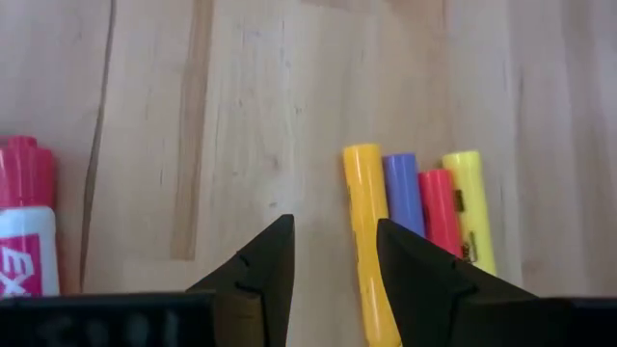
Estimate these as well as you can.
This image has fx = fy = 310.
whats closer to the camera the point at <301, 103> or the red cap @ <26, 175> red cap @ <26, 175>
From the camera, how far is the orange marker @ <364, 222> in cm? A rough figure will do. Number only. 14
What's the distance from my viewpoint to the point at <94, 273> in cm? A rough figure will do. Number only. 13
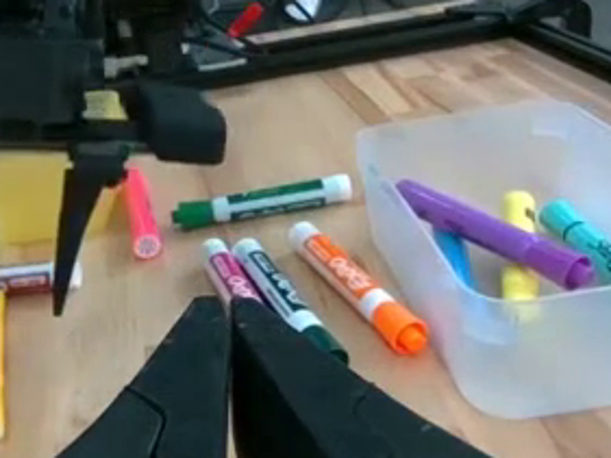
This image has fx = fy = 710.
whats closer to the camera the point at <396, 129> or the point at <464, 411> point at <464, 411>
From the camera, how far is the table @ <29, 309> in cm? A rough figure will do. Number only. 40
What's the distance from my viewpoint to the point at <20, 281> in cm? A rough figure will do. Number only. 41
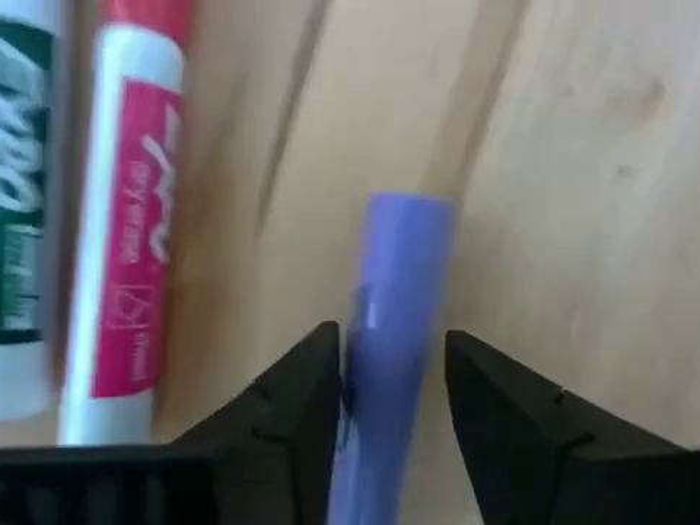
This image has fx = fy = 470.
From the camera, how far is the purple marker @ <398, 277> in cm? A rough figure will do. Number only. 9
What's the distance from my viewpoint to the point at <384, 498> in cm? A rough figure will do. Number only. 10
